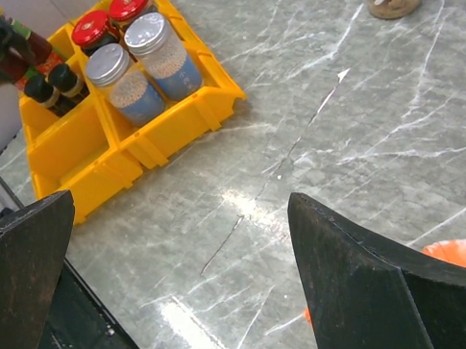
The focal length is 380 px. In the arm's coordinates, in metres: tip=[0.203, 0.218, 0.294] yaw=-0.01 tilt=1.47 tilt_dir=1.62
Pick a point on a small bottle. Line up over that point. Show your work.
Small bottle: pixel (151, 39)
Spot straight below the gripper: (319, 319)
Error right in the image ≈ -0.114 m
Error up in the image ≈ 0.289 m
Image right, in the arm's axes = (cos(yaw), sin(yaw)) = (cos(-0.01), sin(-0.01)) = (1.000, -0.010)
Image up, in the arm's axes = (-sin(yaw), cos(yaw)) = (0.010, 1.000)
Move = error right × image right + error up × image up = -0.114 × (1.000, -0.010) + 0.289 × (0.010, 1.000) = (-0.111, 0.290) m
New position = tip + move = (0.203, 0.218) + (-0.111, 0.290) = (0.092, 0.508) m
Distance to move = √((-0.111)² + 0.290²) = 0.311 m
Lined up already (within 0.02 m)? 0.311 ≥ 0.02, so no
